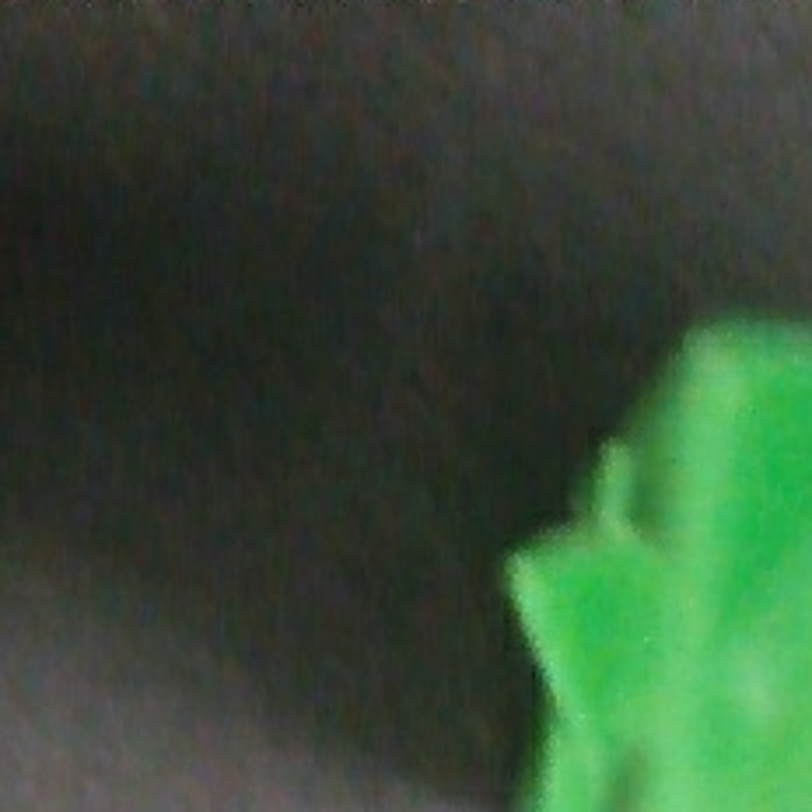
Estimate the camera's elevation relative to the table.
17.6 centimeters

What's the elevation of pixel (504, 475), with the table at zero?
0.0 centimeters

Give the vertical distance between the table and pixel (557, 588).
7.7 centimeters

